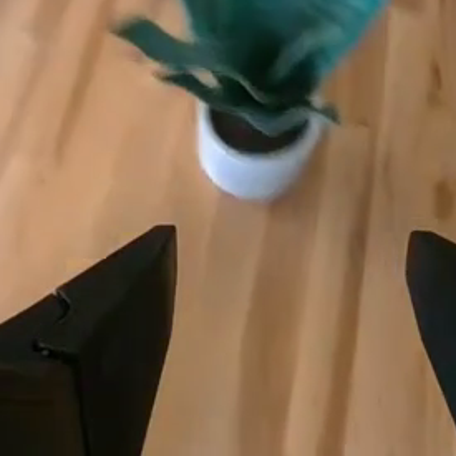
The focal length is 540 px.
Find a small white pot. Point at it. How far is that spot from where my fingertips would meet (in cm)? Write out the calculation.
Where the fingertips would meet: at (306, 258), depth: about 11.0 cm
Small white pot: at (254, 176), depth: about 42.5 cm
Forward = object depth - fingertip depth = 42.5 - 11.0 = 31.5 cm
Right of the fingertips: about -1.1 cm
Down from the fingertips: about -0.9 cm
Distance = sqrt(forward^2 + right^2 + down^2) = sqrt(31.5^2 + (-1.1)^2 + (-0.9)^2) = 31.5 cm
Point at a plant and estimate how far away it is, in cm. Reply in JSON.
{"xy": [279, 24], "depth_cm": 33.7}
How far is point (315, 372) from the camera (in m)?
0.41
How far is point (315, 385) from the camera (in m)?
0.41
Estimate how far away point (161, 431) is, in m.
0.39
